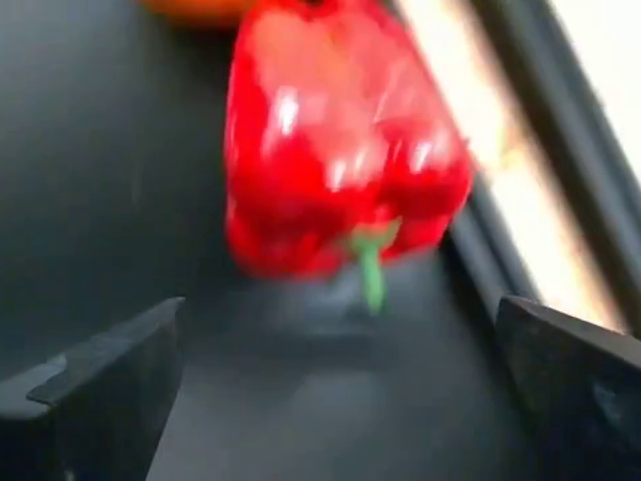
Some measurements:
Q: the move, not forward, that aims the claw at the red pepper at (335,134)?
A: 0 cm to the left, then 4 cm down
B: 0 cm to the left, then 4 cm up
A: B
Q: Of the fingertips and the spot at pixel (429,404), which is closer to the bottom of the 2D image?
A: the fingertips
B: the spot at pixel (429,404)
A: B
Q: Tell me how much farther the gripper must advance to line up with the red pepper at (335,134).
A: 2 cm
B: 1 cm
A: B
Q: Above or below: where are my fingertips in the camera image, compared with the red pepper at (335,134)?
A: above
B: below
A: B
